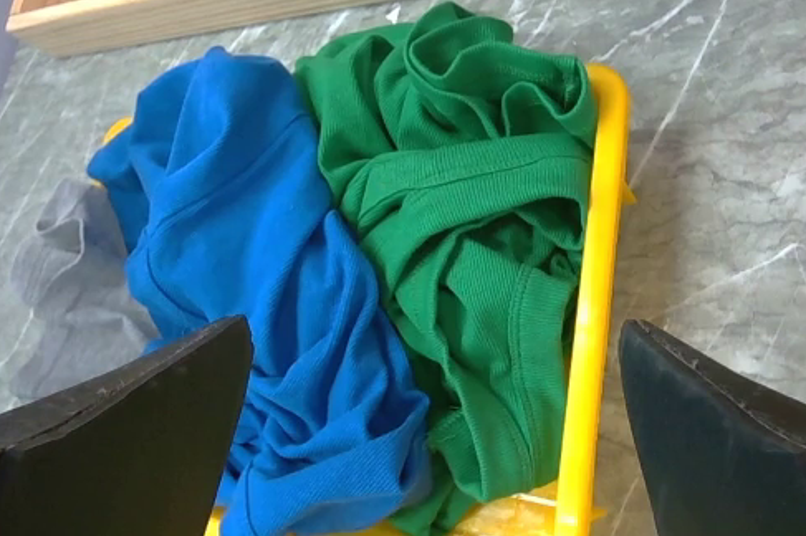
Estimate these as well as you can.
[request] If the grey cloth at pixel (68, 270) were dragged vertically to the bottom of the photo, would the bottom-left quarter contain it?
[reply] yes
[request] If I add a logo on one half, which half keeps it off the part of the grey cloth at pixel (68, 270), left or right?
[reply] right
